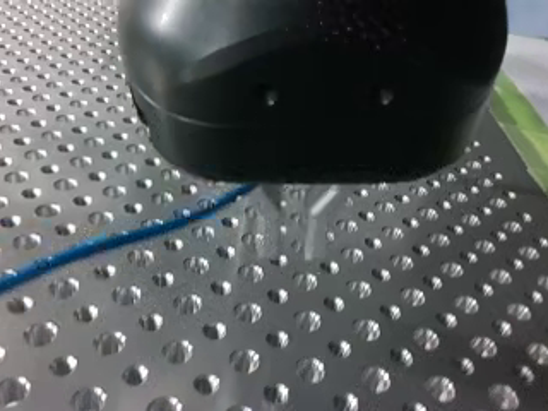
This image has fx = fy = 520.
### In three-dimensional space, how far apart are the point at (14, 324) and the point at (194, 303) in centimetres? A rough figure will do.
5

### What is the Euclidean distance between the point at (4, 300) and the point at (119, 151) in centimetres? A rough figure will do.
10

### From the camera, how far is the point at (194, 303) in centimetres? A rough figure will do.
17

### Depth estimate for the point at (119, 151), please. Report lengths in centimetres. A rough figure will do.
25

